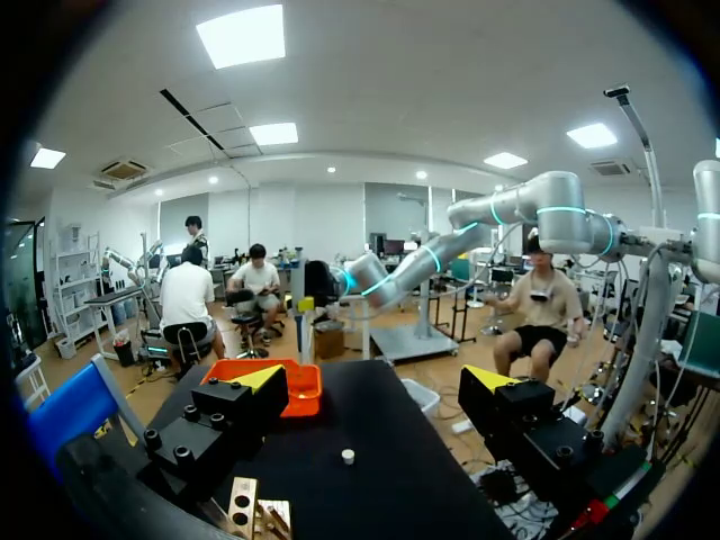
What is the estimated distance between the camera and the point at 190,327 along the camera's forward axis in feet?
3.681

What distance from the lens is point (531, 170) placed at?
361.6 centimetres

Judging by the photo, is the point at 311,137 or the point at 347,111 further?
the point at 311,137

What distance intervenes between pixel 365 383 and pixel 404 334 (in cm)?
207.3

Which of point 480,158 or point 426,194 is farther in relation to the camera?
point 426,194

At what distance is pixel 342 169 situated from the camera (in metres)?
4.157

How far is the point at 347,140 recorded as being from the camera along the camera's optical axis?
119.75 inches

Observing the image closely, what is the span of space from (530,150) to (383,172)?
2.867 metres

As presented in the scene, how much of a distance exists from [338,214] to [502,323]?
13.263 ft

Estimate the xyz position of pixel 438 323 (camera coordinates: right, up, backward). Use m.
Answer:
(0.950, -0.598, -3.274)

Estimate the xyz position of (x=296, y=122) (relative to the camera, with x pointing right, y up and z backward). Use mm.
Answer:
(-902, 1921, -2309)

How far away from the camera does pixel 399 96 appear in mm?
1862

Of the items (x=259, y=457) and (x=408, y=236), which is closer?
(x=259, y=457)

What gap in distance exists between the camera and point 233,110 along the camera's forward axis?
67.38 inches

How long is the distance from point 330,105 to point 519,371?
3329 mm

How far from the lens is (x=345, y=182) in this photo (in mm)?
5168

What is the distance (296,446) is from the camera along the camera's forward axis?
38.2 centimetres

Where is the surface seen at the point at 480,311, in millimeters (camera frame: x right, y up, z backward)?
(1879, -509, -3781)

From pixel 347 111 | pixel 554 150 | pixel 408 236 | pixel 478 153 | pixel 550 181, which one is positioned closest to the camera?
pixel 550 181

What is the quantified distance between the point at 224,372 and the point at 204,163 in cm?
398.2

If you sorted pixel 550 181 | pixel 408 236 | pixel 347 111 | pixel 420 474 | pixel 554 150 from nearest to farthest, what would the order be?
pixel 420 474 → pixel 550 181 → pixel 347 111 → pixel 554 150 → pixel 408 236

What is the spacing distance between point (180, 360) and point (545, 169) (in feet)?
19.348

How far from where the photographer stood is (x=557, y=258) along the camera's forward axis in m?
3.354
